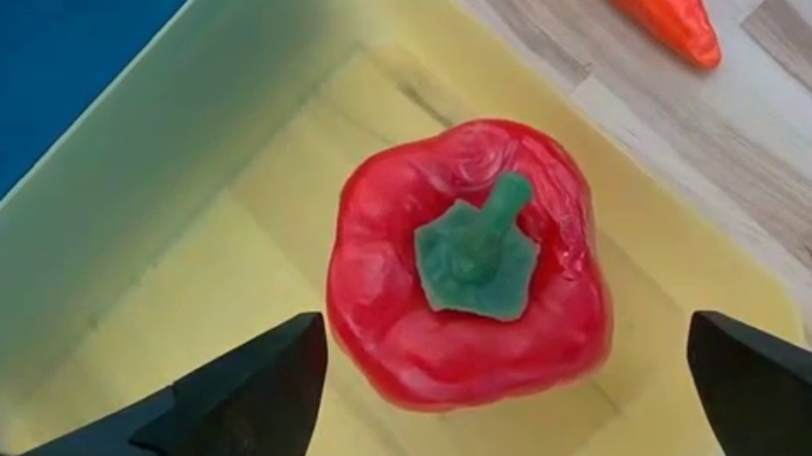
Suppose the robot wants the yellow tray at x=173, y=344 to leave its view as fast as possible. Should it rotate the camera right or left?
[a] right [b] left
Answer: a
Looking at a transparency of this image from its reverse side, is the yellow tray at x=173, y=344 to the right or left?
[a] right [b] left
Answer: a
